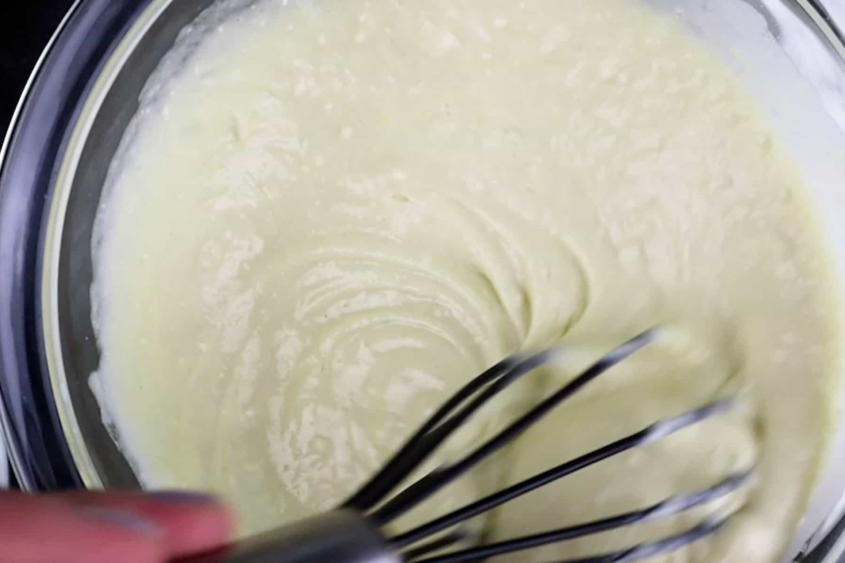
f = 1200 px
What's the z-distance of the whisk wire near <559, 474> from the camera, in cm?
That's 31.4 cm.

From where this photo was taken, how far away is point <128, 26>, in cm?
Estimated at 37.4 cm.

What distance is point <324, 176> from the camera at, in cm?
Estimated at 40.1 cm.

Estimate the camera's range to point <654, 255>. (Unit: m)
The camera is 0.386 m from point <654, 255>.

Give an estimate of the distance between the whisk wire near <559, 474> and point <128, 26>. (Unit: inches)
Close to 7.5 in.

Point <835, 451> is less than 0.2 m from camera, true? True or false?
False.

